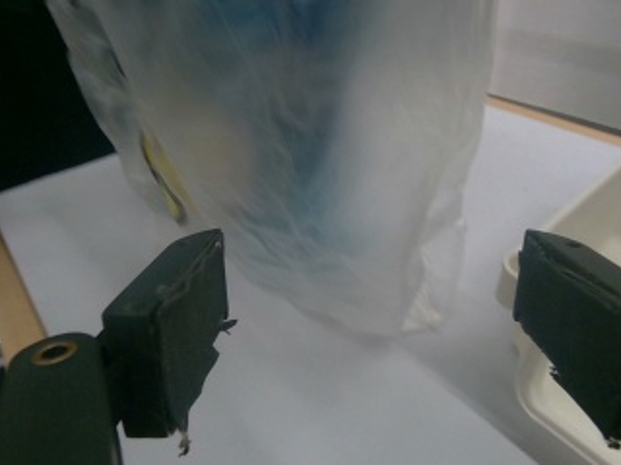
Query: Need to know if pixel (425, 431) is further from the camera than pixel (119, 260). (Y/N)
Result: N.
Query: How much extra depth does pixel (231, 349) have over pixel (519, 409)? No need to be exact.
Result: About 2 in.
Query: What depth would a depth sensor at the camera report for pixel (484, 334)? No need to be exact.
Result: About 10 in.
